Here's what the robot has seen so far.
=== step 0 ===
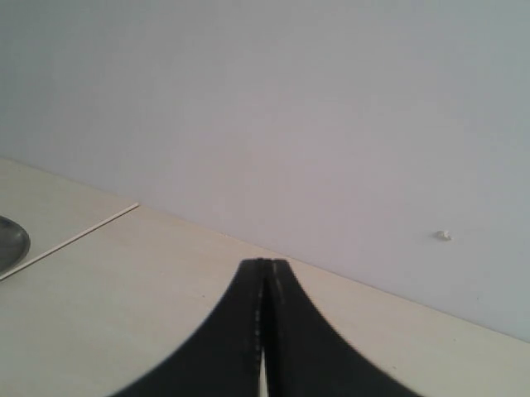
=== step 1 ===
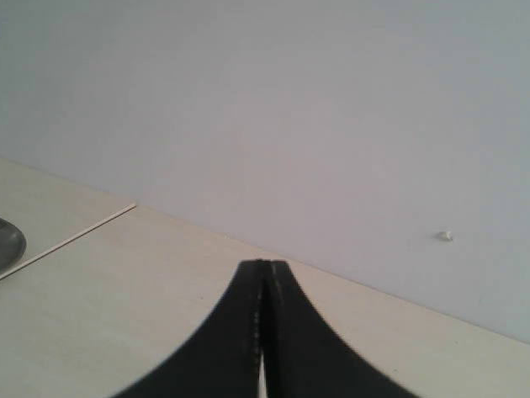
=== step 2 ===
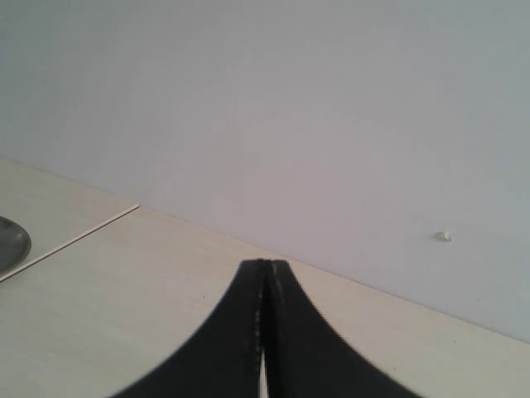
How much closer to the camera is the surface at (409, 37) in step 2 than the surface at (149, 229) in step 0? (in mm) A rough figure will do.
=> 126 mm
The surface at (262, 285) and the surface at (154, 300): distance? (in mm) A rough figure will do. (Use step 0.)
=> 424 mm
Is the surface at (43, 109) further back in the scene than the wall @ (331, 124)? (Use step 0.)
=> yes
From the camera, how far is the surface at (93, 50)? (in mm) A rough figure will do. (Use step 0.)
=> 642 mm
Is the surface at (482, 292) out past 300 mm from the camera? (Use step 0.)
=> yes
